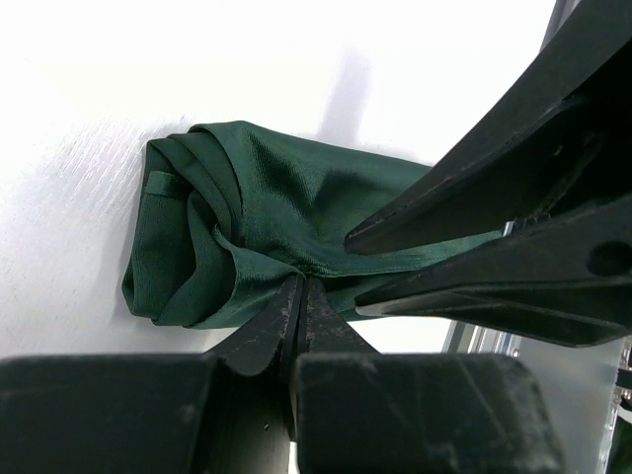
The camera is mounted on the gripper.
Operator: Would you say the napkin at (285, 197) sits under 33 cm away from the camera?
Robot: Yes
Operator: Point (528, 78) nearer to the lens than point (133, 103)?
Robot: Yes
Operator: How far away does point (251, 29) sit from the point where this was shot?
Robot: 16.7 cm
